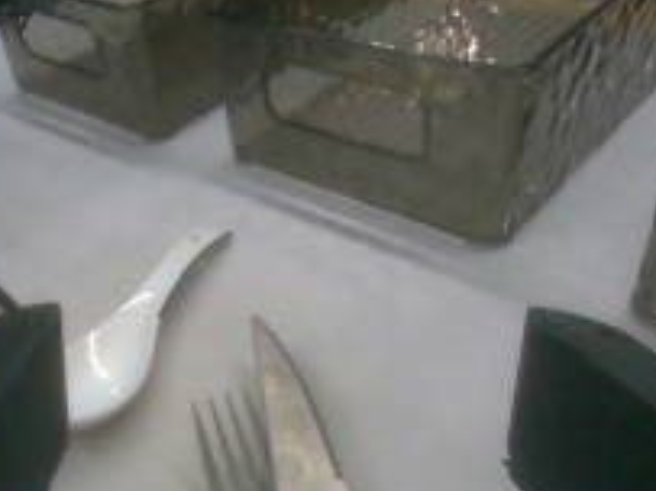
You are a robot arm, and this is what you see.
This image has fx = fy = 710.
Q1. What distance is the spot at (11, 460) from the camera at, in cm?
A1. 7.3 centimeters.

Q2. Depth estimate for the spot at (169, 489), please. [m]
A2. Depth: 0.211 meters.

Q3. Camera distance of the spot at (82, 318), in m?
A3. Somewhere near 0.277 meters.

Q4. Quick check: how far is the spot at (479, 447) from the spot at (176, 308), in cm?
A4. Roughly 12.7 centimeters in a straight line.

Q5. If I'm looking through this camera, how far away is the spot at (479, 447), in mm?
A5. I'd estimate 222 millimeters.

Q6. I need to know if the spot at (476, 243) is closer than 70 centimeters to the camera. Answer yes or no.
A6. yes

